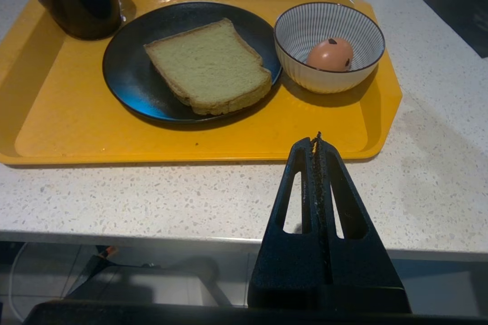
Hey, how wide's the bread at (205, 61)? roughly 100 mm
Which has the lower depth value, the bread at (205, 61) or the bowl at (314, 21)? The bread is closest.
